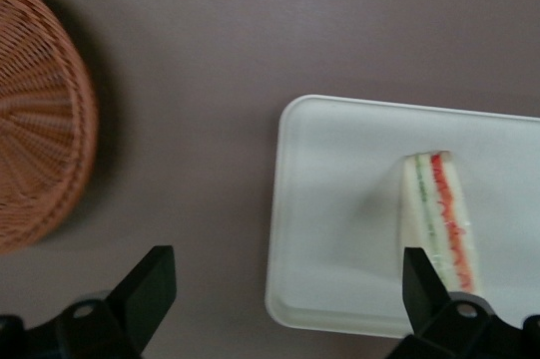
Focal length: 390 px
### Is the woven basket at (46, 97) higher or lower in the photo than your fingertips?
Higher.

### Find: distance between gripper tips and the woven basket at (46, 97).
355 millimeters.

